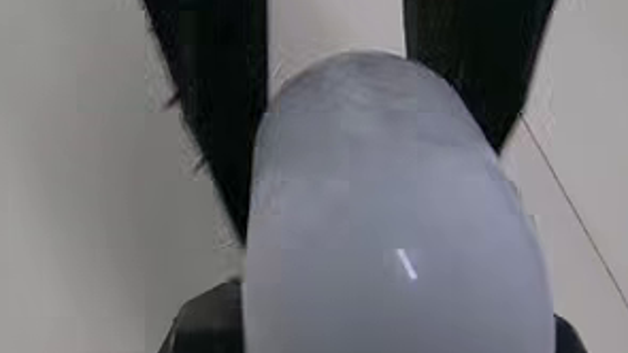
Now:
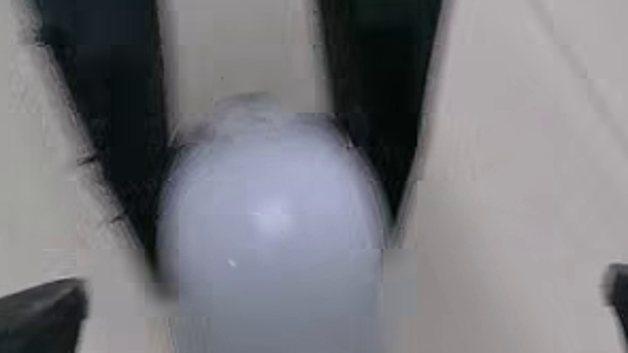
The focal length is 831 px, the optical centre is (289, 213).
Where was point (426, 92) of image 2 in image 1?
moved
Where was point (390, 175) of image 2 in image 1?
on the gripper
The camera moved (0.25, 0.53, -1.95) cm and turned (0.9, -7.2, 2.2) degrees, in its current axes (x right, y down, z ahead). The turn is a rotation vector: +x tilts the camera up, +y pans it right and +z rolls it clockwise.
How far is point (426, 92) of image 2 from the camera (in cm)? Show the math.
Match in image 1: it moved, so can't triangulate
Depth by eye ≈ 10.0 cm
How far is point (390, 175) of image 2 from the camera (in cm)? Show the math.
Match in image 1: it moves with the camera, so can't triangulate
Depth by eye ≈ 10.1 cm
